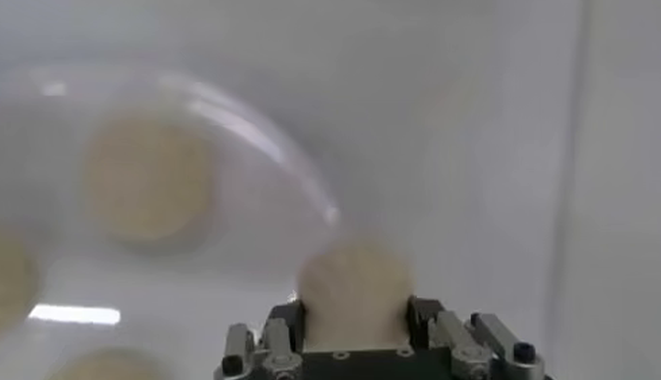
What is the distance between the camera and the spot at pixel [262, 151] in cm? Leave out the unit.
Answer: 31.5
how much farther is the spot at pixel [20, 248] compared to the spot at pixel [356, 372]
I need it in cm. Leave out the unit.
Answer: 11.9
Distance from the spot at pixel [279, 249] to the spot at pixel [231, 251] in cm? Leave out the unit.
Answer: 3.4
Report the depth value at the spot at pixel [45, 326]. I need it in cm. Leave out the unit.
Answer: 27.1
